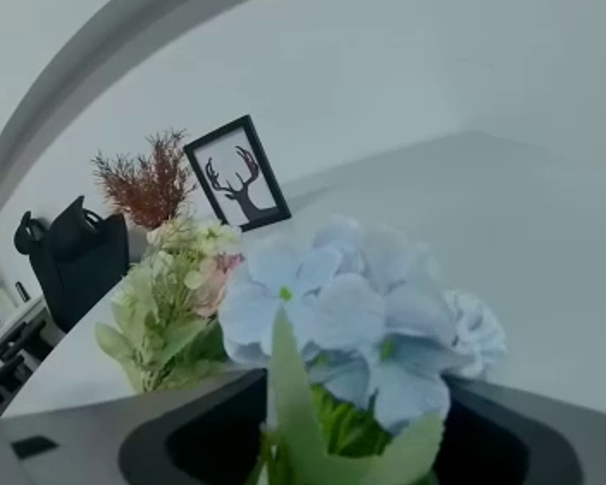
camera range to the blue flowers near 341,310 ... 2.9 inches
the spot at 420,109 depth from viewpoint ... 26.3 inches
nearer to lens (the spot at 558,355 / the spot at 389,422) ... The spot at 389,422
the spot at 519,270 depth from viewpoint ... 6.2 inches
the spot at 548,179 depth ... 9.8 inches
